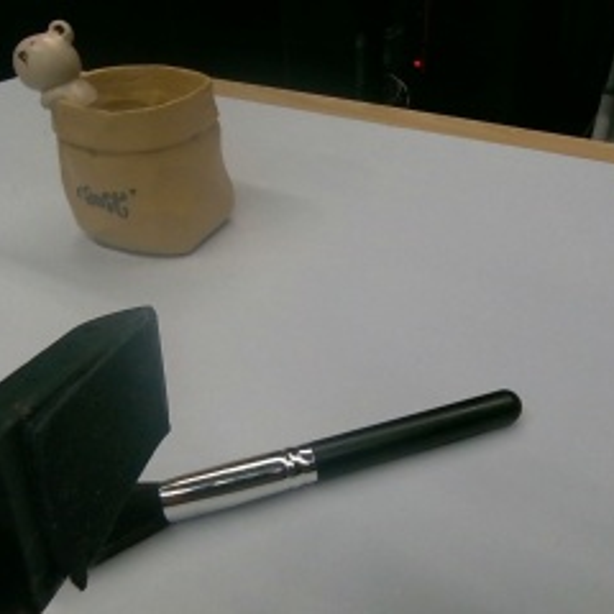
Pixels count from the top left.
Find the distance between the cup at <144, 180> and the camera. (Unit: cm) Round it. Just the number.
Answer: 26
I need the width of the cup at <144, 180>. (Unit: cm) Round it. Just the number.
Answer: 8
